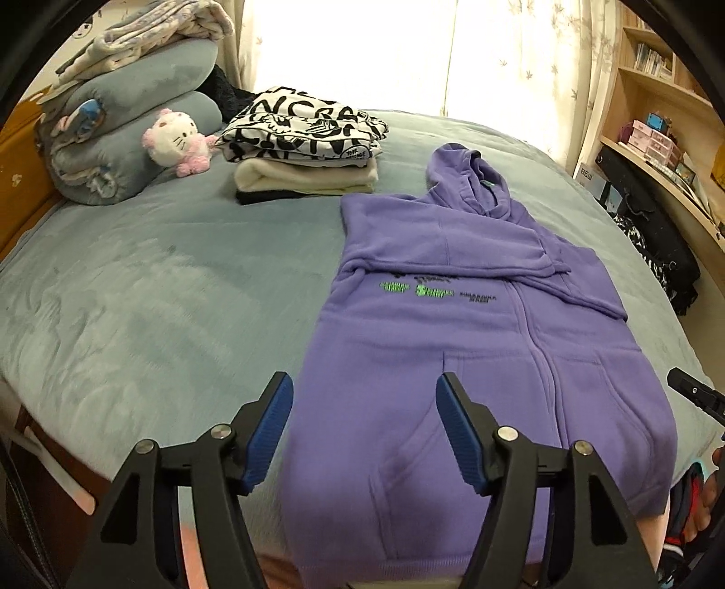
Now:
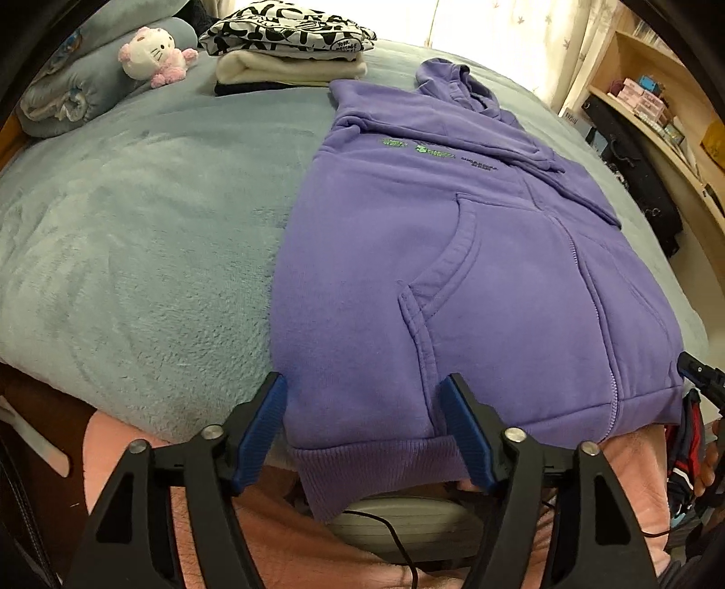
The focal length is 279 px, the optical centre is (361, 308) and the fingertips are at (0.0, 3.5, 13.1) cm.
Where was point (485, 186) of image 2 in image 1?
[478, 327]
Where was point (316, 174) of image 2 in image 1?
[319, 347]
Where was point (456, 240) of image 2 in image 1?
[428, 418]
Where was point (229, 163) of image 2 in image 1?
[247, 310]
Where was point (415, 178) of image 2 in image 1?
[408, 340]
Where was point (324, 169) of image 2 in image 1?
[326, 341]
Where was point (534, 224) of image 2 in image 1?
[516, 373]
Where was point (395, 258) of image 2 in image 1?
[372, 445]
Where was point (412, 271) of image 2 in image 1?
[383, 456]
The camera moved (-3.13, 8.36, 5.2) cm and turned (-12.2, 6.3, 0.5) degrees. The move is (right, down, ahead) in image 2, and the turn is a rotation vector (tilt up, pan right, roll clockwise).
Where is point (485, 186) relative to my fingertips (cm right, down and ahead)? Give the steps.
Match in image 1: (478, 327)
Lens distortion: too large to triangulate
Depth by eye ≈ 24.4 cm
Right of the camera ≈ 12.7 cm
Down from the camera ≈ -12.4 cm
Offset = (right, down, depth) − fingertips = (12.7, -12.4, 24.4) − (0.0, 3.5, 13.1) = (12.7, -15.9, 11.3) cm
Would the fingertips close on that exact spot? no
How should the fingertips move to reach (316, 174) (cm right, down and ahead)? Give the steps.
Match in image 1: (319, 347)
Lens distortion: too large to triangulate
Depth by eye ≈ 19.7 cm
Right of the camera ≈ -3.4 cm
Down from the camera ≈ -10.4 cm
Offset = (right, down, depth) − fingertips = (-3.4, -10.4, 19.7) − (0.0, 3.5, 13.1) = (-3.4, -13.9, 6.6) cm
Would the fingertips close on that exact spot? no
